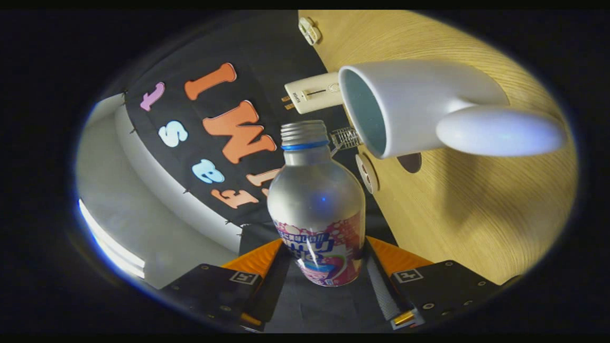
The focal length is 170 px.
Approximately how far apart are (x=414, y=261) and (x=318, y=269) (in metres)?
0.070

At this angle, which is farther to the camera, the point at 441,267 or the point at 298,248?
the point at 298,248

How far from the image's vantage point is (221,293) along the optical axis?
5.5 cm

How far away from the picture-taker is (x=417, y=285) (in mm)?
51

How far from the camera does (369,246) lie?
0.382 ft

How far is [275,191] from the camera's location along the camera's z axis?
0.104 metres

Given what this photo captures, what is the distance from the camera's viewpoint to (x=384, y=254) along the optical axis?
0.097 m

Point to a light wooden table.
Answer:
(481, 214)

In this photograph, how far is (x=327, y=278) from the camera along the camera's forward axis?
0.115 metres

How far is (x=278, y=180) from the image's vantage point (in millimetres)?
106

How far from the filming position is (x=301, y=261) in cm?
11.4

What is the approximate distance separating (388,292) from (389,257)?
3.8 cm

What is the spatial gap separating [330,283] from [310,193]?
0.333 feet

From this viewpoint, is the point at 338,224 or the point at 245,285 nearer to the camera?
the point at 245,285

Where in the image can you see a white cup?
[401,108]

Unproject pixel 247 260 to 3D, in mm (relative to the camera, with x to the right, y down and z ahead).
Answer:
(-41, 69, 100)

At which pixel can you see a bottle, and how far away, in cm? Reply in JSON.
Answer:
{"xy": [316, 203], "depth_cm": 9.3}

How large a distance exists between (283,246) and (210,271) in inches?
2.66

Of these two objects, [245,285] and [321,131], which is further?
[321,131]

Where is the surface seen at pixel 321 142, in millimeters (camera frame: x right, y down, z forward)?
(10, -20, 100)
